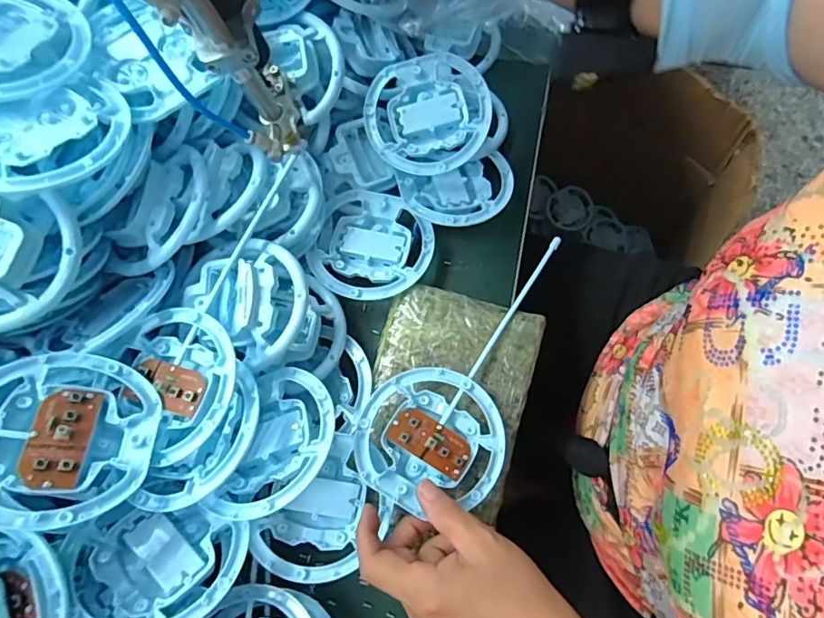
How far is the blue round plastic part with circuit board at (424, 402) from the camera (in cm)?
40.4
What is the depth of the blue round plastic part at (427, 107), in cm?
44.0
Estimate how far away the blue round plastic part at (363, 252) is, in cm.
44.5
